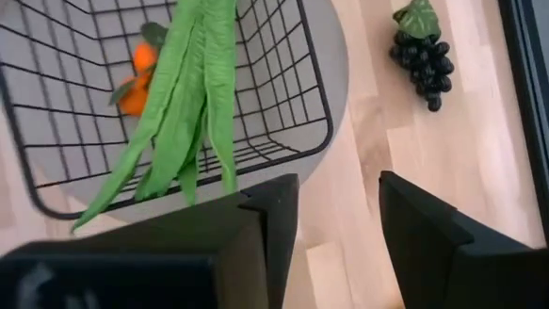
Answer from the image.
Suppose the image is cut down the middle and the two halves trade places. Would the beans then sit in the right-hand half? yes
If the arm was aimed at the grapes at <424, 50> but stopped at the beans, on which side of its target did it miss, right or left? left
Using a heat-style depth colormap where near is light and far is dark, would the beans or the grapes at <424, 50> be the lighter patch? Answer the grapes at <424, 50> or the beans. the beans
Would a sideways shift to the camera's left take the gripper toward or away from the grapes at <424, 50>? away from
To make the grapes at <424, 50> as far from the camera as the beans, which way would the grapes at <424, 50> need to move, toward the camera or away from the camera? toward the camera
